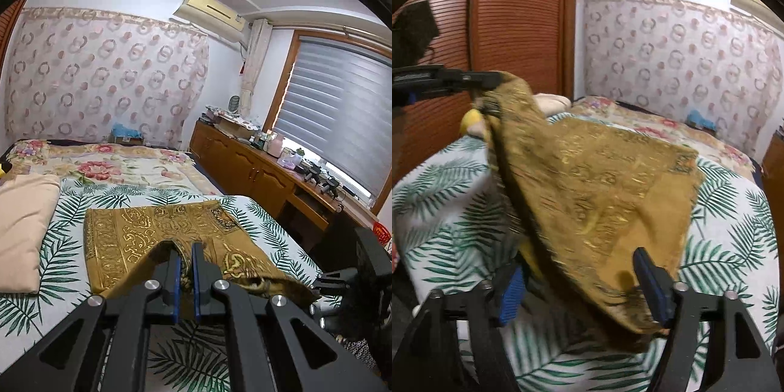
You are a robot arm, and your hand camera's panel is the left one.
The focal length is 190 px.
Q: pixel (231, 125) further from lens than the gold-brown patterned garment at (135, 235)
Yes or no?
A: Yes
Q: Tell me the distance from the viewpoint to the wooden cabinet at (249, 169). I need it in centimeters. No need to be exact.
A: 164 centimeters
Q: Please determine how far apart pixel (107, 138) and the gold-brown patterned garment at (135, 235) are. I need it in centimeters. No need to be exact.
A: 189 centimeters
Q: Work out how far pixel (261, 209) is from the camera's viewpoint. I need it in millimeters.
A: 543 millimeters
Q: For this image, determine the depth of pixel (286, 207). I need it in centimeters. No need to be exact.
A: 138 centimeters
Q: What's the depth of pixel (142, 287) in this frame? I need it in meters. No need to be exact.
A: 0.08 meters
